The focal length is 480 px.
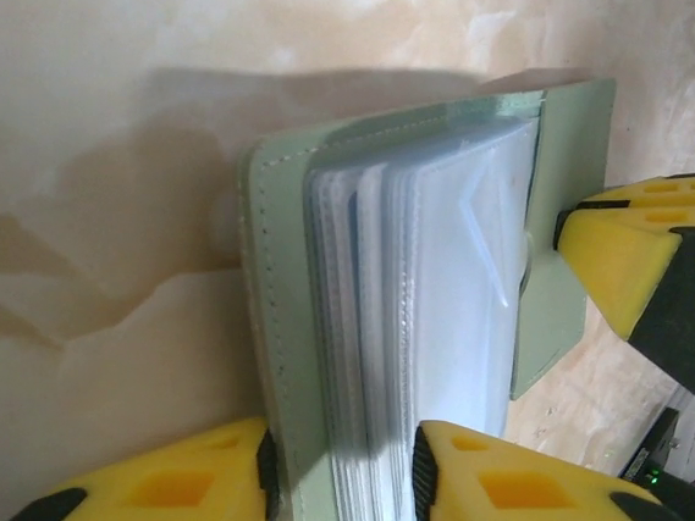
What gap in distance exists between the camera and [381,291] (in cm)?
8.6

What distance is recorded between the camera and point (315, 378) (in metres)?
0.086

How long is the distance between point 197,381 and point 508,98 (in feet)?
0.330

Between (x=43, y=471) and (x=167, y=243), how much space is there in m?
0.038

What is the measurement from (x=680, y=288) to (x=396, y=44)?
3.91 inches

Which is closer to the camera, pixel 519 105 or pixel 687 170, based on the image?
pixel 519 105

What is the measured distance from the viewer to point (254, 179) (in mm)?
72

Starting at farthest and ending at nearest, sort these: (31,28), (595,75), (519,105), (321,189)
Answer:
1. (595,75)
2. (519,105)
3. (321,189)
4. (31,28)

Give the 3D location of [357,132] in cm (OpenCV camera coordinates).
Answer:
(0.2, -2.3, 8.8)

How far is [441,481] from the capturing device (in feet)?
0.224

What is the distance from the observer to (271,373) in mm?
79

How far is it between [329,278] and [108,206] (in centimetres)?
3.6

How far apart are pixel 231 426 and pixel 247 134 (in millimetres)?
50

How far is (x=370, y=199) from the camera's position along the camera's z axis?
8.0 centimetres

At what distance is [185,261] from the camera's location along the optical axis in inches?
3.06

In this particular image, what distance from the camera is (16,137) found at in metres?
0.058

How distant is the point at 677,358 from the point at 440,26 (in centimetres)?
11.2

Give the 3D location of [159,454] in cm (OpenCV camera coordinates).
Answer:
(-2.9, 3.0, 7.3)

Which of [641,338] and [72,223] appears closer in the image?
[72,223]

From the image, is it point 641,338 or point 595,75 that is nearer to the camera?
point 641,338

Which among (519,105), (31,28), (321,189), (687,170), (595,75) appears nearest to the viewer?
(31,28)

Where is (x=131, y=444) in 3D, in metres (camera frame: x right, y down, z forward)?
(-0.036, 0.031, 0.079)

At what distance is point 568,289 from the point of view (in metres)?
0.178
